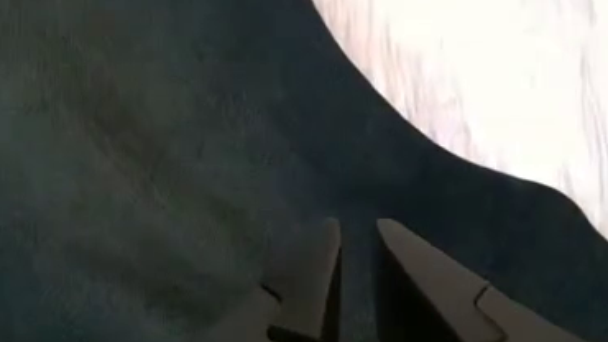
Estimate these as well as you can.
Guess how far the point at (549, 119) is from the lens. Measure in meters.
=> Roughly 0.219 meters
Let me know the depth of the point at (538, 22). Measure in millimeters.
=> Roughly 226 millimeters
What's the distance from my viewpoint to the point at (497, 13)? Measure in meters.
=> Roughly 0.231 meters
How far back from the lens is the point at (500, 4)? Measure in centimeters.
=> Roughly 23.1 centimeters
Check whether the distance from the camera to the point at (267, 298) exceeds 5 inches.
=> No
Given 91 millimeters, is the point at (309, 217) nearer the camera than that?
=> No
